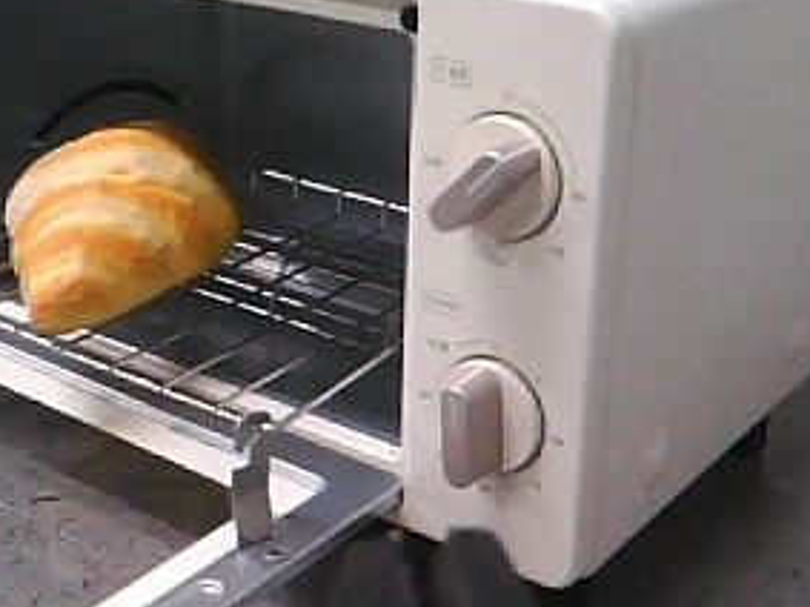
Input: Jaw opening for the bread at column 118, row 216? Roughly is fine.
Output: 8 centimetres
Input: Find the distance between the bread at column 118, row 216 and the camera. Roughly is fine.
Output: 48 centimetres
